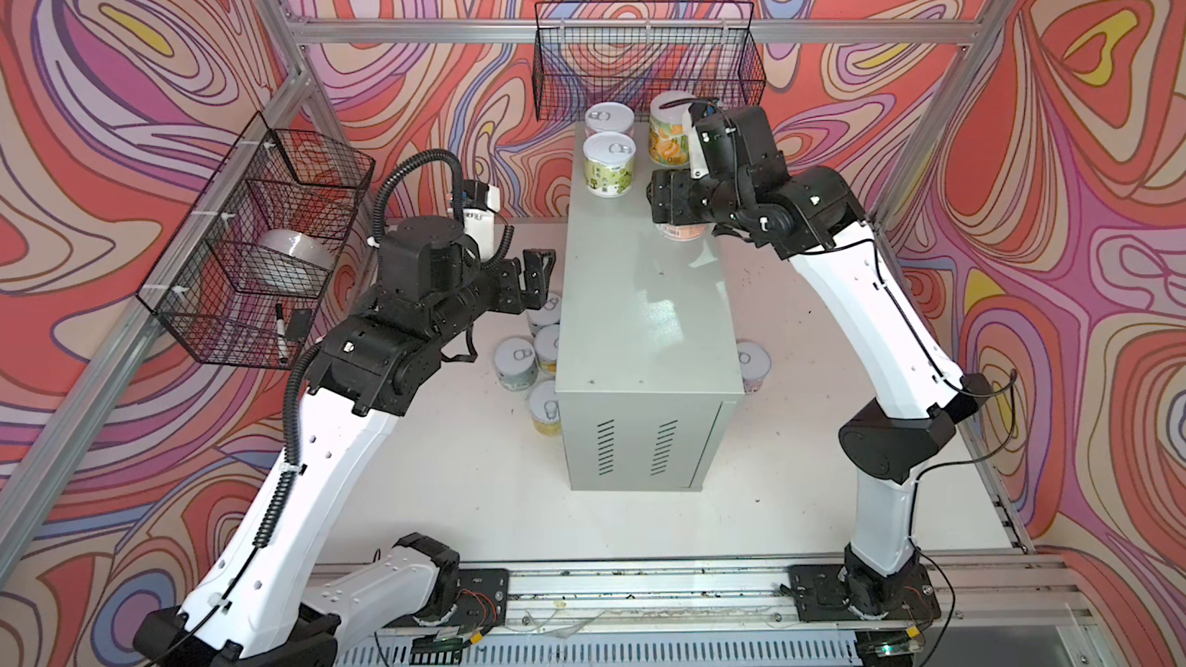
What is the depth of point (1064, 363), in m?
0.775
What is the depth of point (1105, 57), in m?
0.711
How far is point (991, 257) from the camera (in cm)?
92.1
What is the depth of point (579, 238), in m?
0.725
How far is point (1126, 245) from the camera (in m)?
0.683
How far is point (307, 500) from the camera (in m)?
0.387
